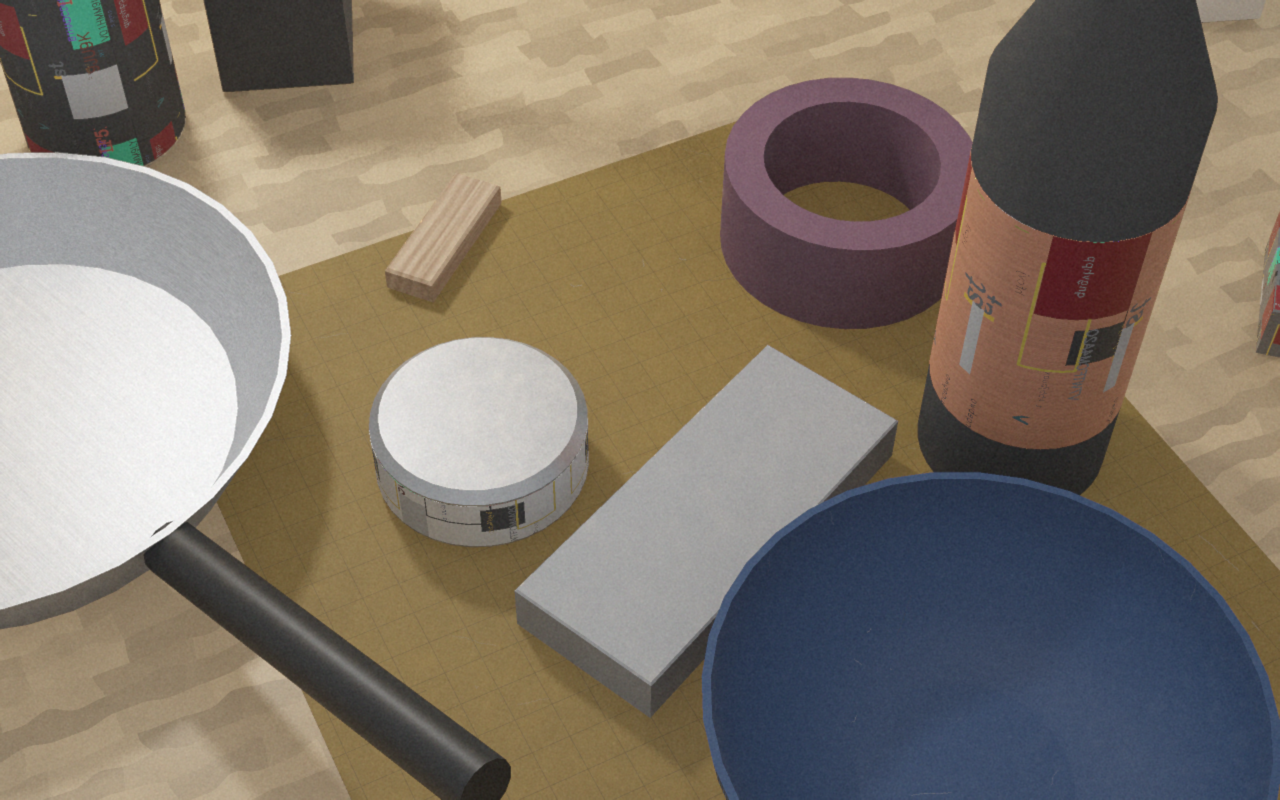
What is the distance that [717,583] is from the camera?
67.6 centimetres

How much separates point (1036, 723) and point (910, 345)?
0.618 feet

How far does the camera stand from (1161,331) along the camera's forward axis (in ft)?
2.601

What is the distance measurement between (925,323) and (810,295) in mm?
54

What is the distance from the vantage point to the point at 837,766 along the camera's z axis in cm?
64.9

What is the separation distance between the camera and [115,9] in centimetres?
78.3

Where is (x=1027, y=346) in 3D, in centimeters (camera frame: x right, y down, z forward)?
(13.8, -1.9, 65.7)

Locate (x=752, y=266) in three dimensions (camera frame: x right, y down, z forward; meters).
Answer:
(0.048, -0.057, 0.790)

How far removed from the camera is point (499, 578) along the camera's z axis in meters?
0.705

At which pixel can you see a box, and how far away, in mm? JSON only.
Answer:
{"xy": [698, 525], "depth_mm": 693}

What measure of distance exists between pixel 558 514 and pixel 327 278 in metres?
0.170

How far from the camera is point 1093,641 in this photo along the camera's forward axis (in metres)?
0.669

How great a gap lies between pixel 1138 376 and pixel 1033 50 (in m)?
0.229

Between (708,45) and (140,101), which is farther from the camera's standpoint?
(708,45)

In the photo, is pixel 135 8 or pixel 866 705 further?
pixel 135 8

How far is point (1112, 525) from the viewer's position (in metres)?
0.657

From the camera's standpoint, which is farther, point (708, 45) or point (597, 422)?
point (708, 45)

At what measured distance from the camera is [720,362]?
77.8 cm
